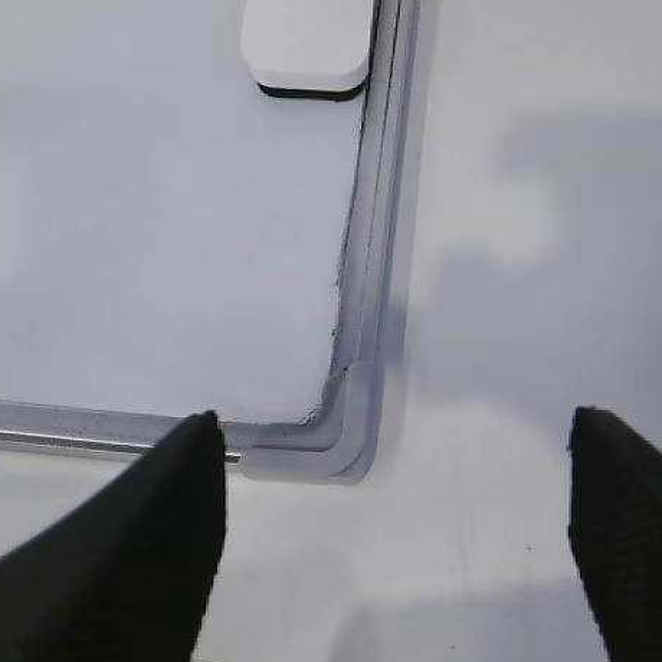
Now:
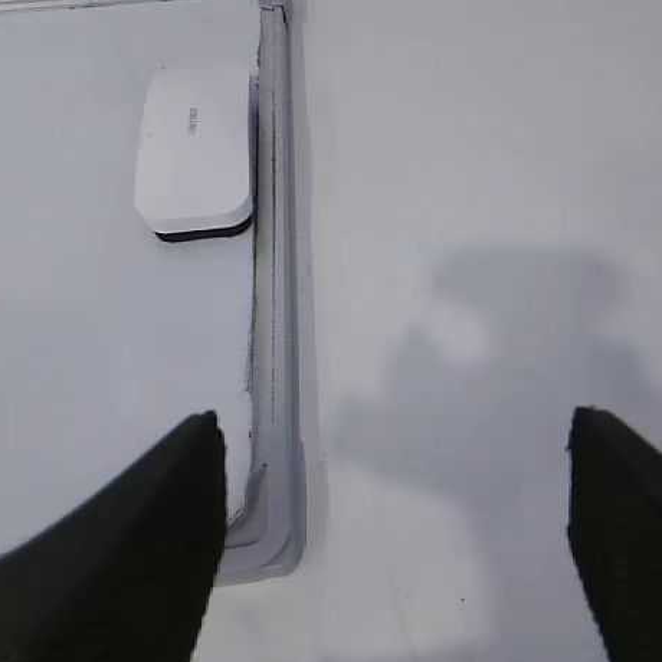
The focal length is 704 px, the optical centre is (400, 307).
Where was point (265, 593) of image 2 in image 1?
[328, 498]
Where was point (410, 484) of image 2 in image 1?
[493, 416]
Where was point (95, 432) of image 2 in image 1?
[175, 298]
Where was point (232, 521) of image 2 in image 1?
[305, 422]
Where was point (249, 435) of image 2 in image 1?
[332, 333]
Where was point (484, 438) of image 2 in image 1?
[581, 381]
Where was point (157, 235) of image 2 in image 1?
[260, 86]
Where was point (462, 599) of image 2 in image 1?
[529, 546]
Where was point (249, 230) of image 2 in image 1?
[360, 98]
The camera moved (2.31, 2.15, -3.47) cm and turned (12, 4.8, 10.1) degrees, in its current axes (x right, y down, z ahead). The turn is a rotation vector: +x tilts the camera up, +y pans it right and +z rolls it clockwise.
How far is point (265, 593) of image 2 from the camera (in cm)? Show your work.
Same point in image 1: (328, 498)
Lens distortion: small
With the camera's turn undone = (328, 498) rotated by (-12, -4.8, -10.1) degrees = (311, 688)
Disparity in y = 688 - 593 = 95 px
Pixels from centre = 688 - 307 = 381 px
Depth = (focal length * move down - pixels from centre * move ahead) / disparity = (704 * 2.15 - 381 * (-3.47)) / 95 = (1513.6 - (-1322.07)) / 95 = 2835.67 / 95 = 29.8 cm
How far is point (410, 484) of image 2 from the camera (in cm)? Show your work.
Same point in image 1: (493, 416)
Lens distortion: small
With the camera's turn undone = (493, 416) rotated by (-12, -4.8, -10.1) degrees = (469, 558)
Disparity in y = 558 - 484 = 74 px
Pixels from centre = 558 - 307 = 251 px
Depth = (focal length * move down - pixels from centre * move ahead) / disparity = (704 * 2.15 - 251 * (-3.47)) / 74 = (1513.6 - (-870.97)) / 74 = 2384.57 / 74 = 32.2 cm
